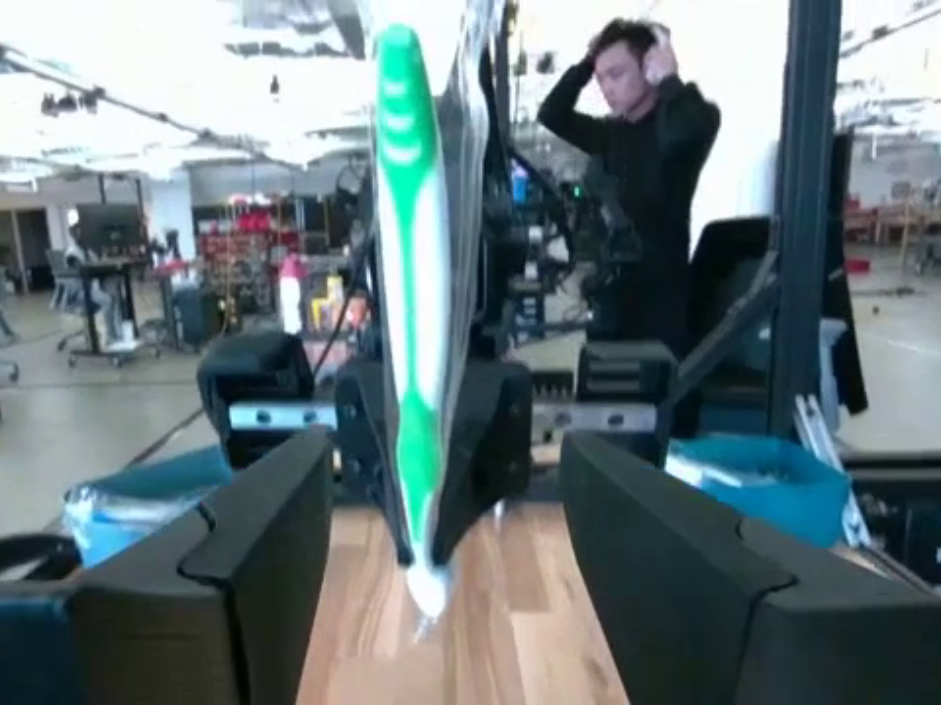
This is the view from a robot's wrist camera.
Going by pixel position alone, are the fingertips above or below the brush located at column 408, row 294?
Below
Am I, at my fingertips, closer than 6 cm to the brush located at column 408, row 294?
Yes
